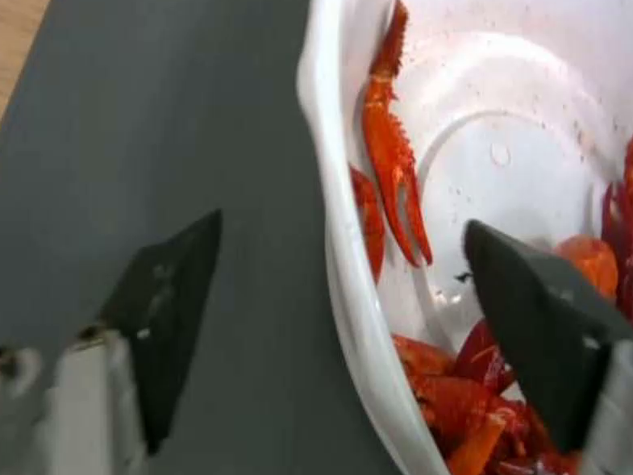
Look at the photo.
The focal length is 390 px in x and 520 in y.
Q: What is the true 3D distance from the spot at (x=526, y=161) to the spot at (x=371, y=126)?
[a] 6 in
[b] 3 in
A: [b] 3 in
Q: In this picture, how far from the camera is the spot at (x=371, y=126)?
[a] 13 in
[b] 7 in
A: [b] 7 in
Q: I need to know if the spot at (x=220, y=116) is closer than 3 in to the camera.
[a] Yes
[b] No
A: [b] No
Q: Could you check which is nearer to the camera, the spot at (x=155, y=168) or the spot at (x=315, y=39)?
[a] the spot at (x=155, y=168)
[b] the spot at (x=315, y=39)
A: [b] the spot at (x=315, y=39)
